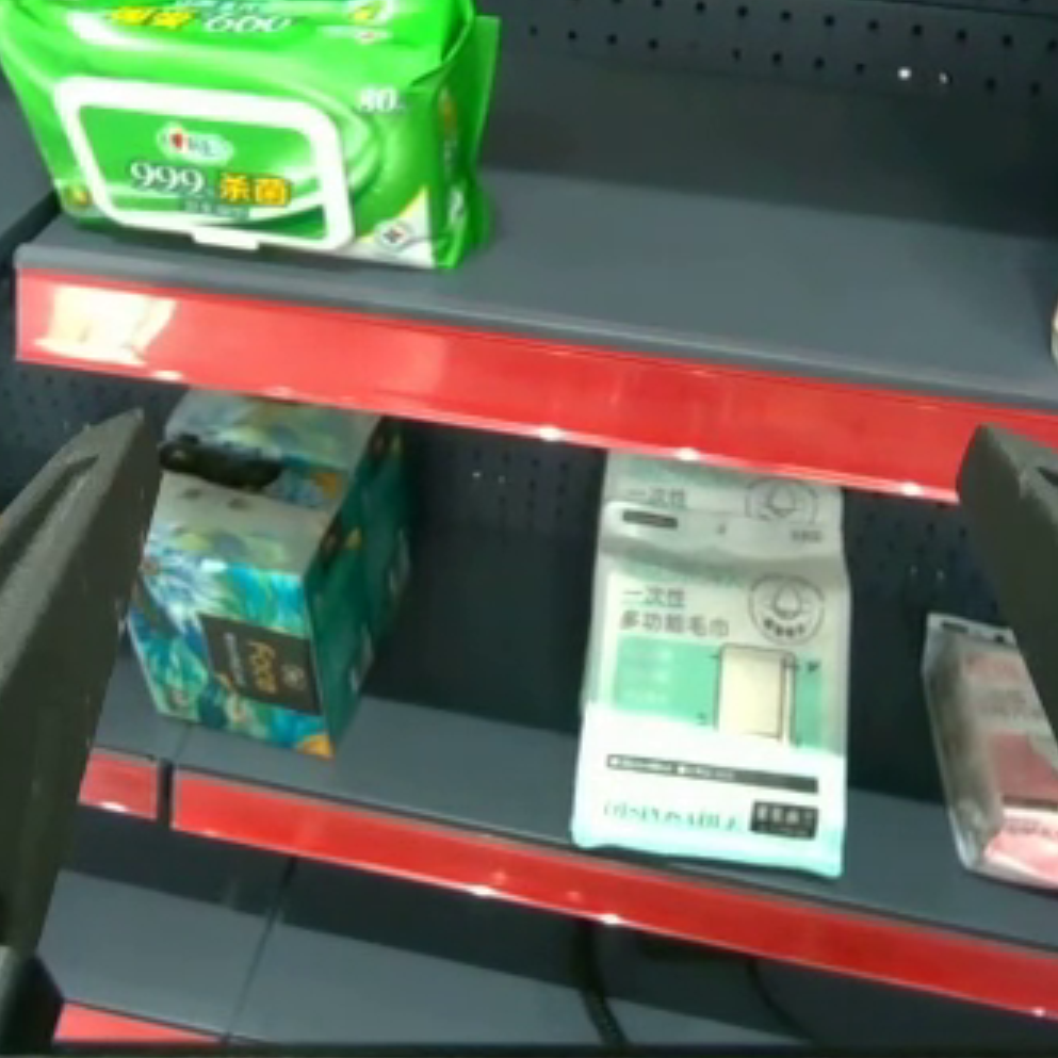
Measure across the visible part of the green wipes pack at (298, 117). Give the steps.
True size ≈ 17.7 cm
Edges: (19, 105), (482, 126)
Size in the image = √((482 - 19)² + (126 - 105)²) = 463 px
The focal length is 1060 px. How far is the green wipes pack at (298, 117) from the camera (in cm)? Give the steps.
Distance from the camera = focal length · true size / size in the image = 1060 · 17.7 / 463 = 40.5 cm
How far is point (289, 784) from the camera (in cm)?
66.3
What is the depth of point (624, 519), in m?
0.71
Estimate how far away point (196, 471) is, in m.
0.62
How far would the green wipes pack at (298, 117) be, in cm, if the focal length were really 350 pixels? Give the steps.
Distance from the camera = focal length · true size / size in the image = 350 · 17.7 / 463 = 13.4 cm
